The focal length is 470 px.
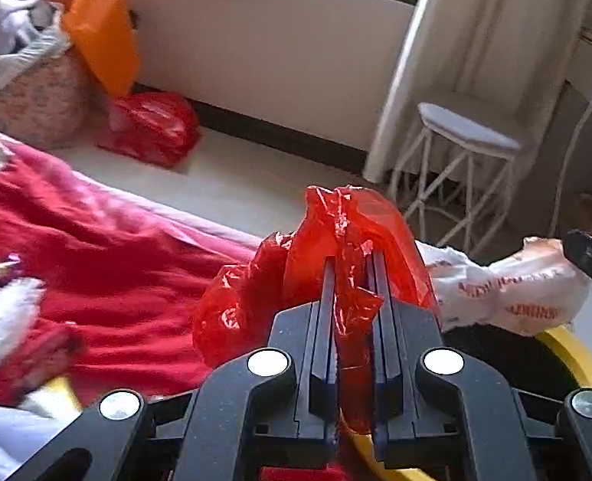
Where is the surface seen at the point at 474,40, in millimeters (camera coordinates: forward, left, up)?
(1247, -532, 591)

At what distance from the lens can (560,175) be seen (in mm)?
1350

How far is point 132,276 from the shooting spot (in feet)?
1.38

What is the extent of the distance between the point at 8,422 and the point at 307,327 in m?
0.25

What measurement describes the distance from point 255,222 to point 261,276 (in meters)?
1.27

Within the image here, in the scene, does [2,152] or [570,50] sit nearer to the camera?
[2,152]

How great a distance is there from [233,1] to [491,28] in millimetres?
866

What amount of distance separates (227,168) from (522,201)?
1.03 metres

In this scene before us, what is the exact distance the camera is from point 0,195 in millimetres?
442

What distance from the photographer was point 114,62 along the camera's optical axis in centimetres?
144.6

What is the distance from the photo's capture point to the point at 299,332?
9.3cm

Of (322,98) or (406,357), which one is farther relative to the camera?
(322,98)

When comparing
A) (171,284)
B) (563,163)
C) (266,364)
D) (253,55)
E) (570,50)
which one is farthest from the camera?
(253,55)

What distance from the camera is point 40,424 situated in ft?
0.79

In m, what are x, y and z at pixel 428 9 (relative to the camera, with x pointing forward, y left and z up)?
(1.108, -0.347, 0.608)

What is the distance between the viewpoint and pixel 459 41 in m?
1.24

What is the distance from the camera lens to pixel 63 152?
1429mm

